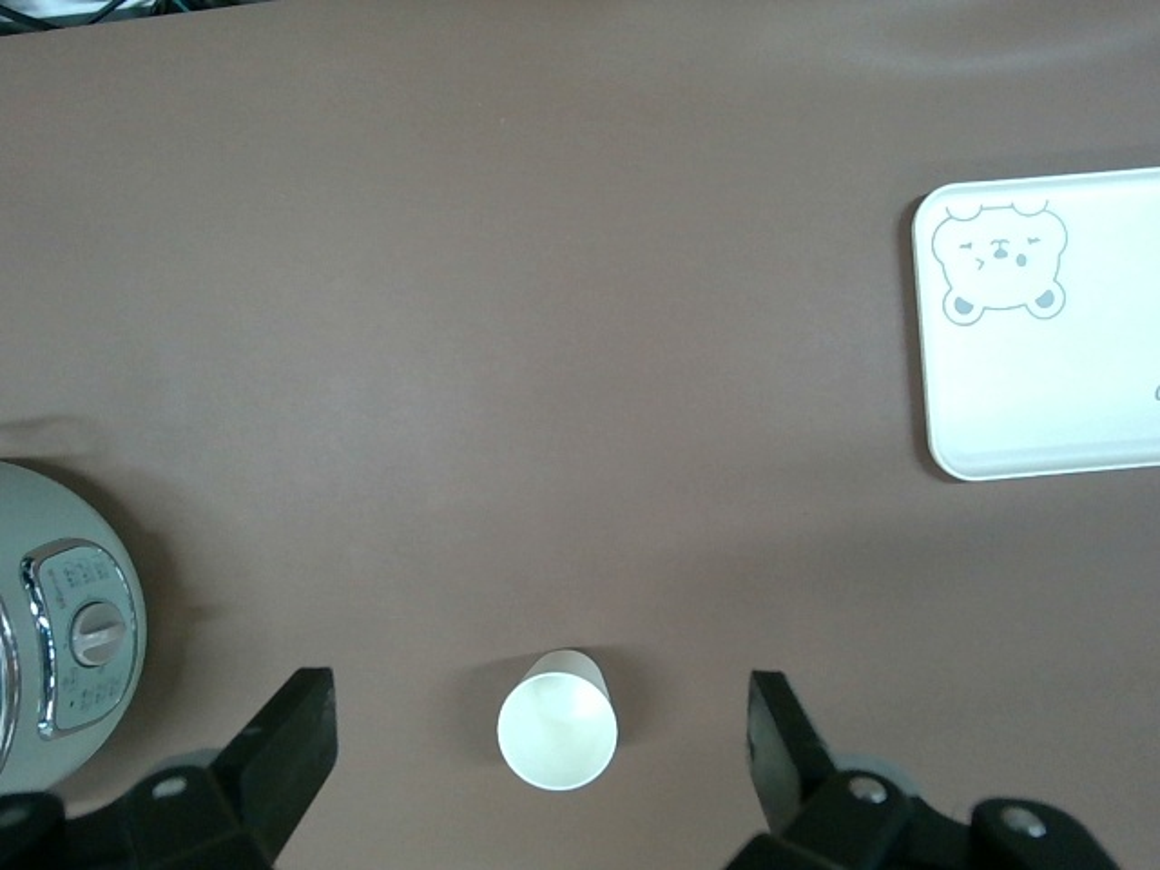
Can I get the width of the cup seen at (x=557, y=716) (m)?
0.081 m
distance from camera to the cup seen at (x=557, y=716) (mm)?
455 mm
